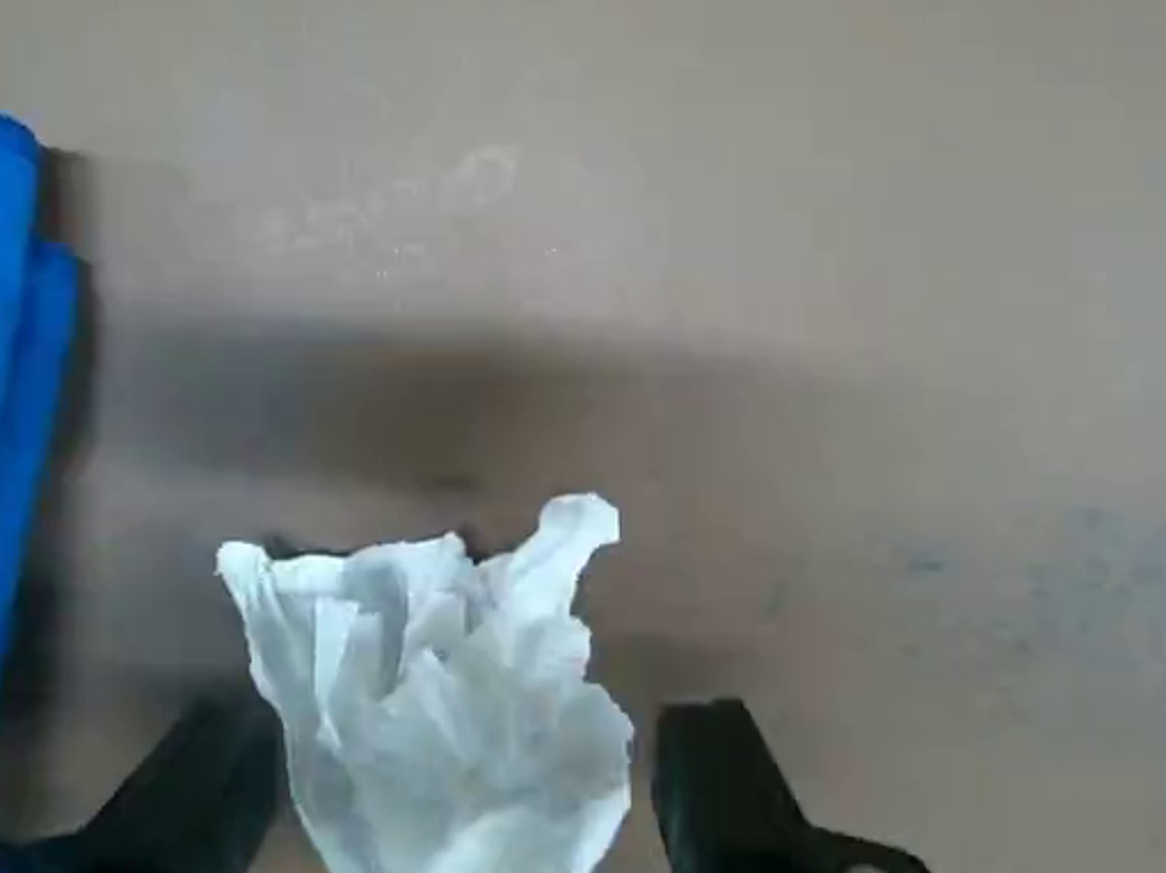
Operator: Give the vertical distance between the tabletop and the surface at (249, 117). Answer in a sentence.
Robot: Measured up from the tabletop, the surface at (249, 117) is at 0.0 centimetres.
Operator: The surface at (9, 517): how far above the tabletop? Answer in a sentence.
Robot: Relative to the tabletop, the height of the surface at (9, 517) is 1.9 centimetres.
